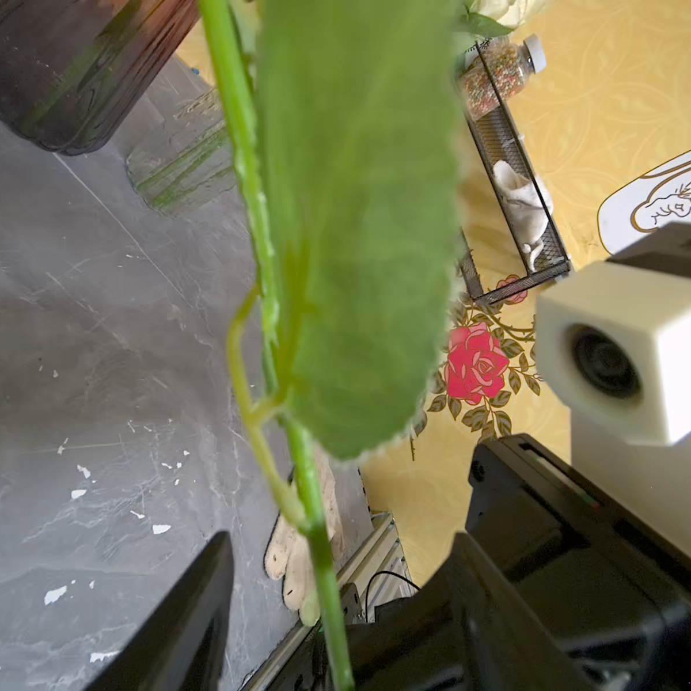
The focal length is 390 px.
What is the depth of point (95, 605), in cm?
24.6
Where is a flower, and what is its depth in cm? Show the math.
Location: (477, 358)
Edge pixels: (474, 404), (481, 323)
Size in the image = sqrt((481 - 474)^2 + (404 - 323)^2) = 81 px
Actual size ≈ 13.1 cm
Distance = focal length * actual size / size in the image = 390 * 13.1 / 81 = 63.1 cm
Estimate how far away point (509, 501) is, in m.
0.127
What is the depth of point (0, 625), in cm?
20.4
